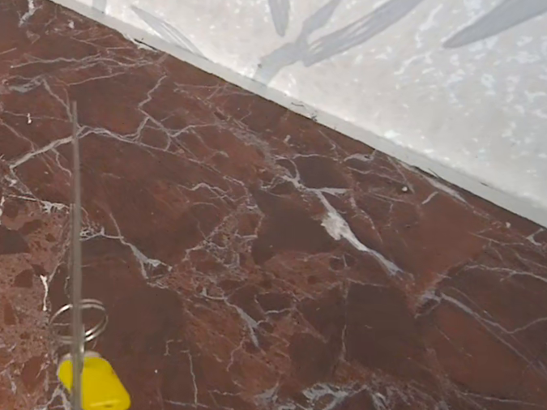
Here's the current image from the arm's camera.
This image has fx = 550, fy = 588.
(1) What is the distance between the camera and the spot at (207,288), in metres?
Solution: 0.433 metres
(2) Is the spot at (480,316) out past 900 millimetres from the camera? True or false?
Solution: false
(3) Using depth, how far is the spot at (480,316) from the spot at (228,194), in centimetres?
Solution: 19.8 centimetres
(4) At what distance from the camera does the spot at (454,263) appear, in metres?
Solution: 0.518 metres
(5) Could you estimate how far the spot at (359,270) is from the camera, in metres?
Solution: 0.486 metres
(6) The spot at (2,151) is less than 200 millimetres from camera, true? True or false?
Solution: false
